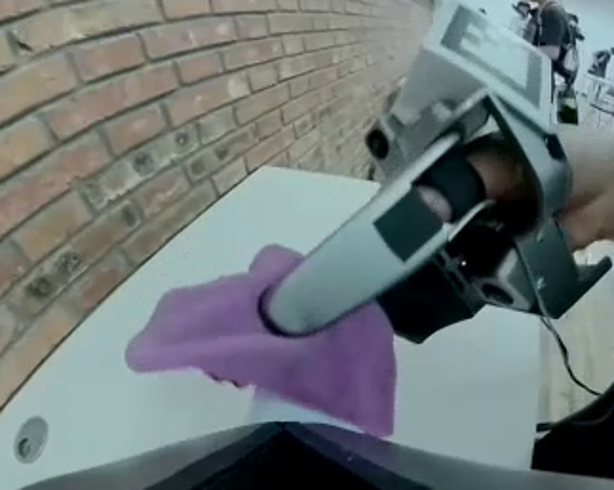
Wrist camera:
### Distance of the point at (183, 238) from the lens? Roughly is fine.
52 centimeters

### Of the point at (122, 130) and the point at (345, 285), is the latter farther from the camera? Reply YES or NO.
NO

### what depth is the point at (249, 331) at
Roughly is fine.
11 centimeters

